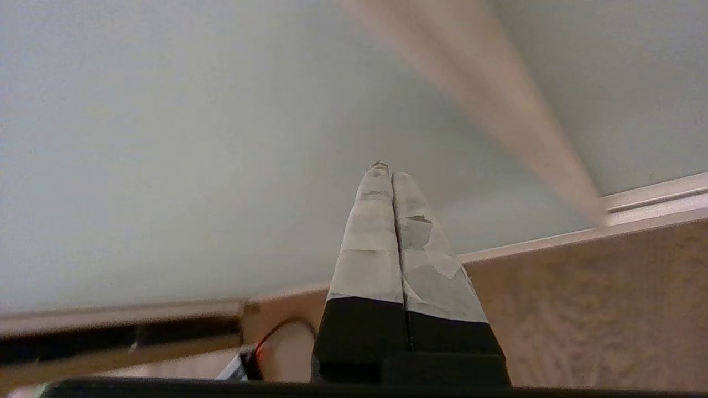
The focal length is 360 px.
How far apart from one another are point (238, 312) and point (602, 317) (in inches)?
36.62

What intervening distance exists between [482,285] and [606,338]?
0.696ft

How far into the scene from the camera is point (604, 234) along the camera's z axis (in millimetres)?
568

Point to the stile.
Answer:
(498, 99)

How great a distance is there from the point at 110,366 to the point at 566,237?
1.08 metres

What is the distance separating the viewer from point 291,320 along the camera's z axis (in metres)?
0.99

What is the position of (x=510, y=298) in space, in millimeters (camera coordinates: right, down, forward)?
(293, 185, 672)

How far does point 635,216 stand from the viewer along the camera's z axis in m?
0.52

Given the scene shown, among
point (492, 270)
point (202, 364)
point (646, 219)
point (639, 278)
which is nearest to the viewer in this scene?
point (646, 219)

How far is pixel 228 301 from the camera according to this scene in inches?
40.72

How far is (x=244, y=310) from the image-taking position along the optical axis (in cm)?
109.8

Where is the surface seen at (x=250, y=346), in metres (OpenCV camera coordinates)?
(-0.320, 0.444, 1.078)

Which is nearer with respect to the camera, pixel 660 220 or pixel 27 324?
pixel 660 220

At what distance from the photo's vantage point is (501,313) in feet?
2.22

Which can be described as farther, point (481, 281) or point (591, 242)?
point (481, 281)

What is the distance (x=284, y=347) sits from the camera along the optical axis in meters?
0.99

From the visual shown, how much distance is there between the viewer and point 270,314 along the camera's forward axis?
1.05 m

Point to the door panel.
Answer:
(166, 139)

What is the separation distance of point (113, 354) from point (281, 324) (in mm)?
444
